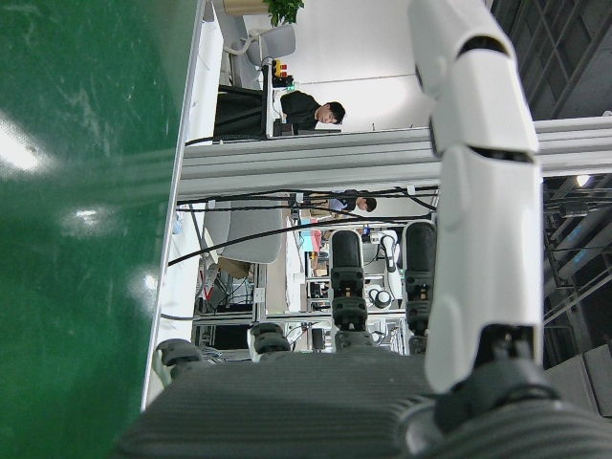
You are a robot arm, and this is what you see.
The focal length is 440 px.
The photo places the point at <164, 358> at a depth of 22.3cm.
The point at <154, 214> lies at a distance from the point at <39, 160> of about 12.6cm.
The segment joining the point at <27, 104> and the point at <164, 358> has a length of 13.1cm.
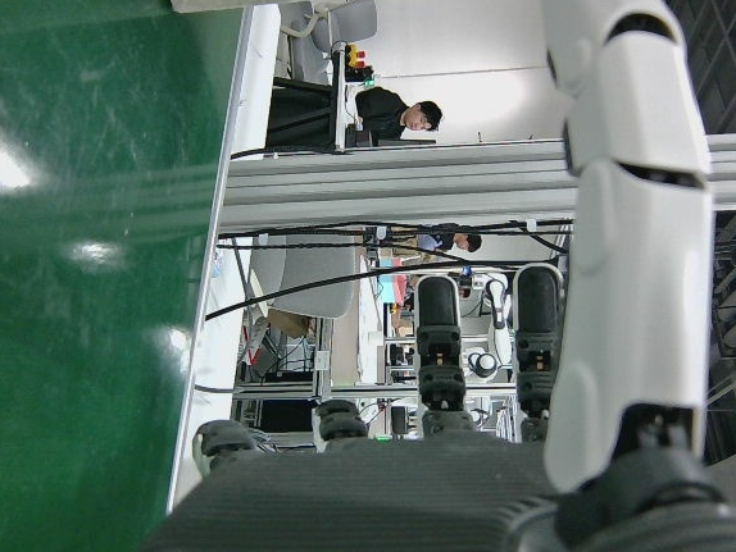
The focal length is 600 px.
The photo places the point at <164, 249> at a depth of 28.6cm.
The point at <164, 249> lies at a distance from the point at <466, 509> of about 23.8cm.
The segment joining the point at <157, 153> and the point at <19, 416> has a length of 14.0cm.
